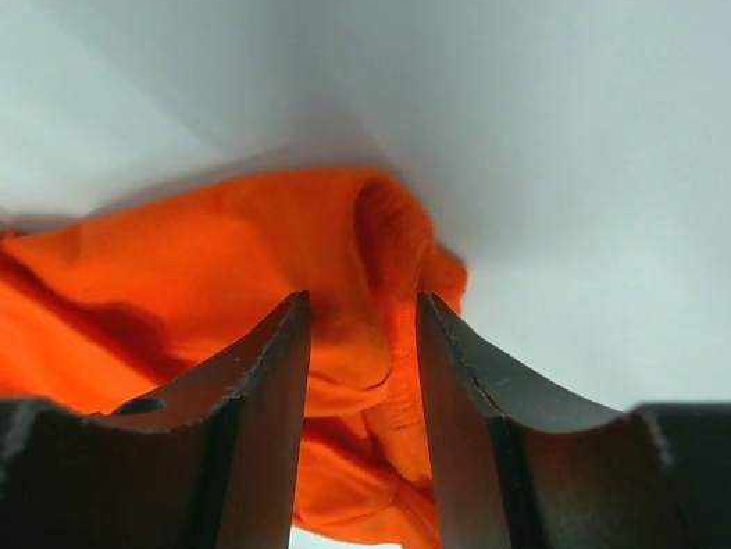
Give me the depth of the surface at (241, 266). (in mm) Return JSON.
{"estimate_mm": 163}
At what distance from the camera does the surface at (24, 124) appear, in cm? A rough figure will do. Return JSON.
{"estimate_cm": 17}
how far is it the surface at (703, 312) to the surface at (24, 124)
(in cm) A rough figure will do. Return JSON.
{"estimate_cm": 24}
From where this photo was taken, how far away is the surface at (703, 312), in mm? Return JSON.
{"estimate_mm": 171}
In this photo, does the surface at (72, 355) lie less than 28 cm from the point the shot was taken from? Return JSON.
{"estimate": true}
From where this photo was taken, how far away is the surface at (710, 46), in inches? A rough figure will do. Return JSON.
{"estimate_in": 5}
